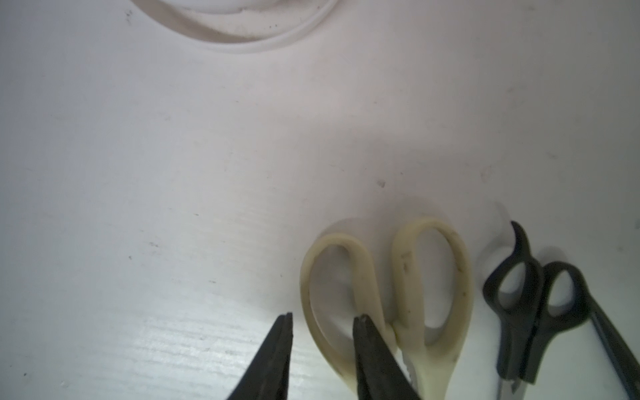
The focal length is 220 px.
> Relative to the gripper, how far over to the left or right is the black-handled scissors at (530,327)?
Right by 4.1 inches
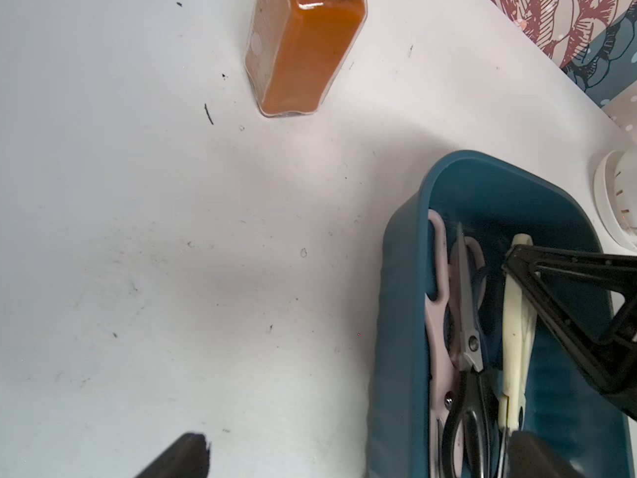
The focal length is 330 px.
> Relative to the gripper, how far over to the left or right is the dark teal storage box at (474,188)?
Right by 3.2 inches
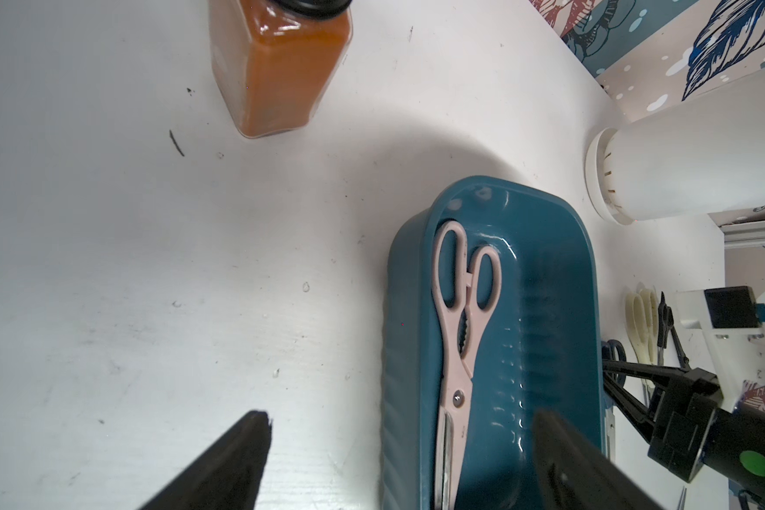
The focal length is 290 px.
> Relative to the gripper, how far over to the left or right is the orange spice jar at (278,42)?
Left by 1.7 inches
